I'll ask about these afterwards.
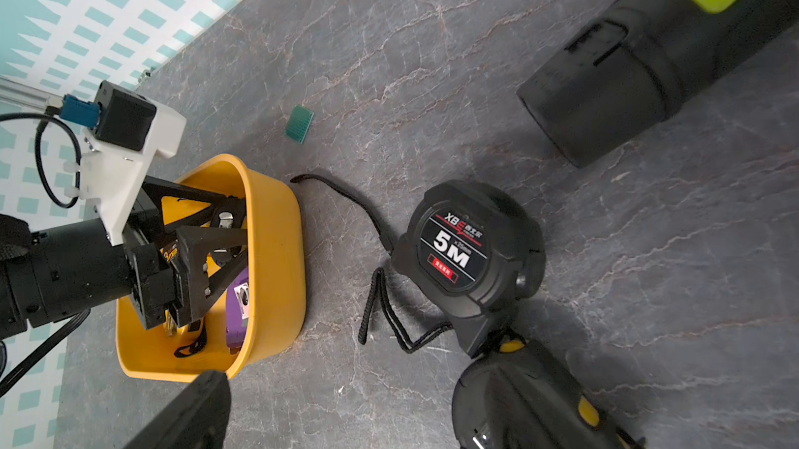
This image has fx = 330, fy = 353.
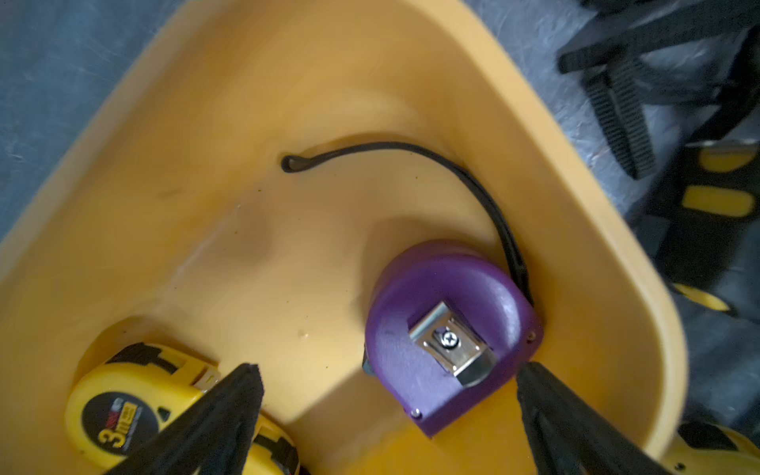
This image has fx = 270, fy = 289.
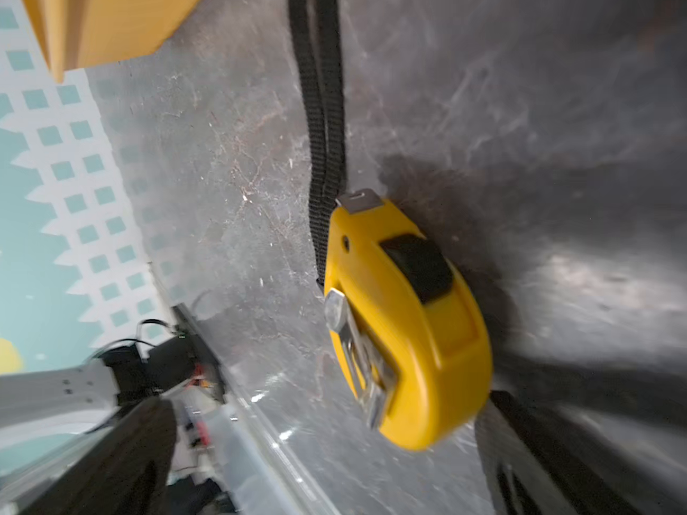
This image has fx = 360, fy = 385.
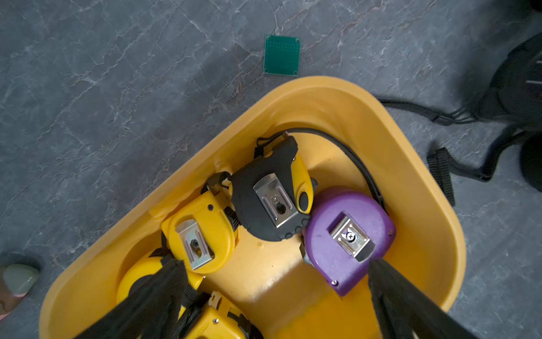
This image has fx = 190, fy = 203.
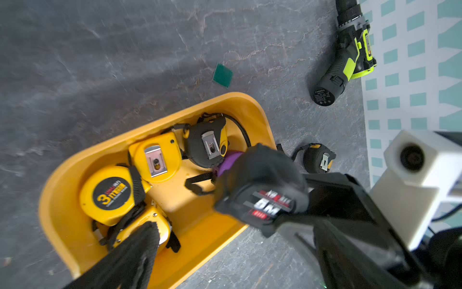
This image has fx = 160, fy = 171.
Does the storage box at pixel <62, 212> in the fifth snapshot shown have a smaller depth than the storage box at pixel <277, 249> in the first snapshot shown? yes
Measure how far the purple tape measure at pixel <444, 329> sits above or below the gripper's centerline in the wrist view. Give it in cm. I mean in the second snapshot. up by 1 centimetre
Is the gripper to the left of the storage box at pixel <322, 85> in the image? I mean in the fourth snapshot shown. yes
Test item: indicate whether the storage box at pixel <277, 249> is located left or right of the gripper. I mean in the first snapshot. left
